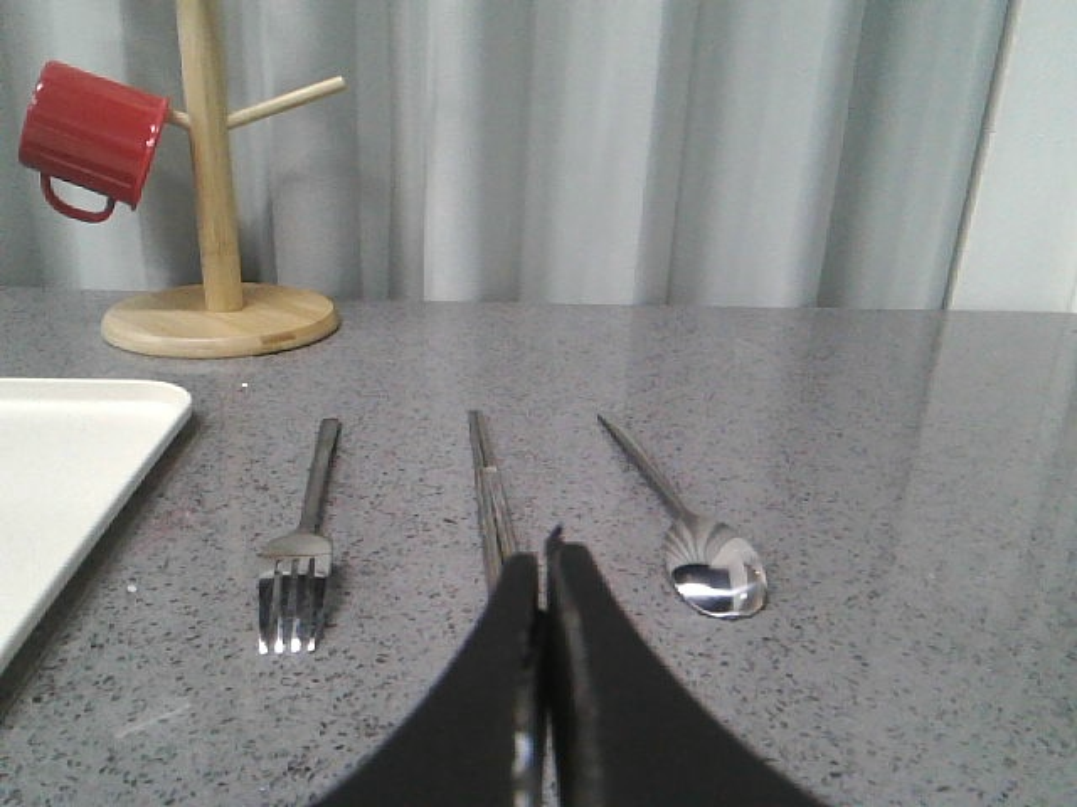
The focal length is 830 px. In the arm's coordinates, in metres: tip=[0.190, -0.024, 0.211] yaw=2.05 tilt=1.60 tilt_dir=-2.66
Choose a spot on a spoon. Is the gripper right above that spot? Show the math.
Spoon: at (712, 567)
Spot straight below the gripper: below the image
Offset right in the image ≈ 0.063 m
Offset up in the image ≈ 0.170 m
Image right, in the arm's axes = (cos(yaw), sin(yaw)) = (cos(2.05), sin(2.05)) = (-0.461, 0.887)
Image up, in the arm's axes = (-sin(yaw), cos(yaw)) = (-0.887, -0.461)
Move = offset right × image right + offset up × image up = 0.063 × (-0.461, 0.887) + 0.170 × (-0.887, -0.461) = (-0.180, -0.022) m
New position = tip + move = (0.190, -0.024) + (-0.180, -0.022) = (0.010, -0.046) m
Length of the move = √((-0.180)² + (-0.022)²) = 0.181 m
Lined up (within 0.02 m)? 0.181 ≥ 0.02, so no
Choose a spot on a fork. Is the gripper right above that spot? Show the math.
Fork: at (297, 567)
Spot straight below the gripper: below the image
Offset right in the image ≈ -0.085 m
Offset up in the image ≈ 0.150 m
Image right, in the arm's axes = (cos(yaw), sin(yaw)) = (cos(2.05), sin(2.05)) = (-0.461, 0.887)
Image up, in the arm's axes = (-sin(yaw), cos(yaw)) = (-0.887, -0.461)
Move = offset right × image right + offset up × image up = -0.085 × (-0.461, 0.887) + 0.150 × (-0.887, -0.461) = (-0.094, -0.145) m
New position = tip + move = (0.190, -0.024) + (-0.094, -0.145) = (0.096, -0.169) m
Length of the move = √((-0.094)² + (-0.145)²) = 0.173 m
Lined up (within 0.02 m)? 0.173 ≥ 0.02, so no
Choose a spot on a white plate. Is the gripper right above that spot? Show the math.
White plate: at (79, 441)
Spot straight below the gripper: below the image
Offset right in the image ≈ -0.218 m
Offset up in the image ≈ 0.262 m
Image right, in the arm's axes = (cos(yaw), sin(yaw)) = (cos(2.05), sin(2.05)) = (-0.461, 0.887)
Image up, in the arm's axes = (-sin(yaw), cos(yaw)) = (-0.887, -0.461)
Move = offset right × image right + offset up × image up = -0.218 × (-0.461, 0.887) + 0.262 × (-0.887, -0.461) = (-0.132, -0.314) m
New position = tip + move = (0.190, -0.024) + (-0.132, -0.314) = (0.058, -0.338) m
Length of the move = √((-0.132)² + (-0.314)²) = 0.341 m
Lined up (within 0.02 m)? 0.341 ≥ 0.02, so no
